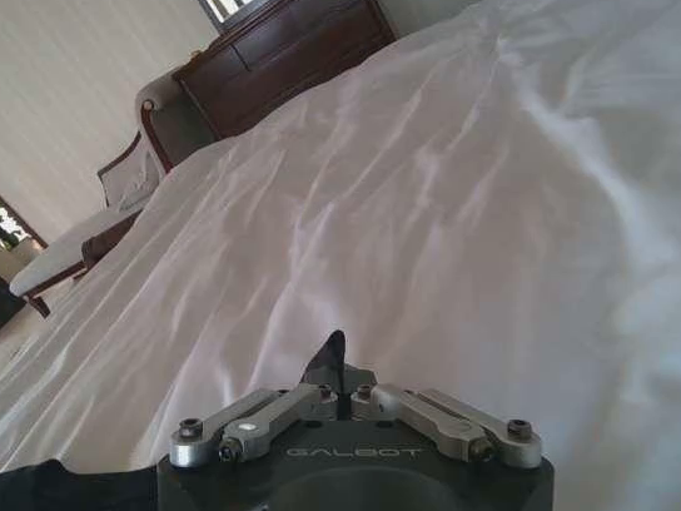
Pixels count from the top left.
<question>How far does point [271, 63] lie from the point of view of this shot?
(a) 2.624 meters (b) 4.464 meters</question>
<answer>a</answer>
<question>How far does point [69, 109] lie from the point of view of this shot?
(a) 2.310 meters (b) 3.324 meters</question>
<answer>b</answer>
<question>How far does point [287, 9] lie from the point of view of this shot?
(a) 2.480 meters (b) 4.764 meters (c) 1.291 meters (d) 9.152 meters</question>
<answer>a</answer>
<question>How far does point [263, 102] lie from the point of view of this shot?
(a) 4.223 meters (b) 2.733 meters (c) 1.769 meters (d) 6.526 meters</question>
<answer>b</answer>
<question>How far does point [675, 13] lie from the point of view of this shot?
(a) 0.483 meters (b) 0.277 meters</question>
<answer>a</answer>
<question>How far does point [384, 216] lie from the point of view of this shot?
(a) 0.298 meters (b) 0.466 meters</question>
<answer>b</answer>
